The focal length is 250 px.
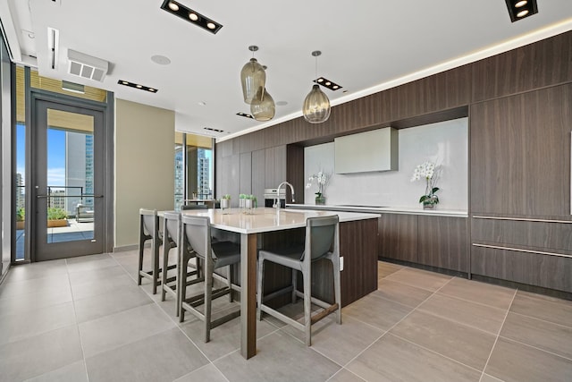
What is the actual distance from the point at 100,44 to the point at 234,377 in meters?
3.72

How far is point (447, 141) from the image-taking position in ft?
12.6

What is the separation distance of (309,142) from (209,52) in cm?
297

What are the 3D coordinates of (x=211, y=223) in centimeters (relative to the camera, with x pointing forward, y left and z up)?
(192, 57, -25)

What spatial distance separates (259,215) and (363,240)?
1108 millimetres

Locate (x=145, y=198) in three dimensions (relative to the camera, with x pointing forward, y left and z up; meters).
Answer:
(4.91, 2.75, -0.14)

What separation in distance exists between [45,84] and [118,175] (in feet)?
5.56

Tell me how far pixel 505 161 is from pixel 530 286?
1.40m

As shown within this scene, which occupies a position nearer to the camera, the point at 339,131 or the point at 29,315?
the point at 29,315

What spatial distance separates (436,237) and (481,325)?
1507mm

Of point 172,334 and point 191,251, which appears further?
point 191,251

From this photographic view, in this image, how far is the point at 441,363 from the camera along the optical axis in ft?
5.19

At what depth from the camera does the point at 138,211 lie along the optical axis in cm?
479

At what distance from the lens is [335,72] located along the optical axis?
142 inches

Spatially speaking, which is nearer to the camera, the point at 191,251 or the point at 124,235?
the point at 191,251

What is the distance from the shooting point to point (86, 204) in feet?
14.4

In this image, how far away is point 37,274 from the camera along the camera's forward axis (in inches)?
130

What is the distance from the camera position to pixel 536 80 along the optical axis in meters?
2.69

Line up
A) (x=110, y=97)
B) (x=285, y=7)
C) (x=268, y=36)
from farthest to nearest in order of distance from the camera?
1. (x=110, y=97)
2. (x=268, y=36)
3. (x=285, y=7)

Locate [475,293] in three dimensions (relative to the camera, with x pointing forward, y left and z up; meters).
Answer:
(2.70, -2.03, -1.10)

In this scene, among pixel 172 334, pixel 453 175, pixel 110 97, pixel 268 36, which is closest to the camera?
pixel 172 334

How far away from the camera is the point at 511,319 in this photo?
2135 millimetres

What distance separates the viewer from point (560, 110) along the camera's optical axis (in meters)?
2.57
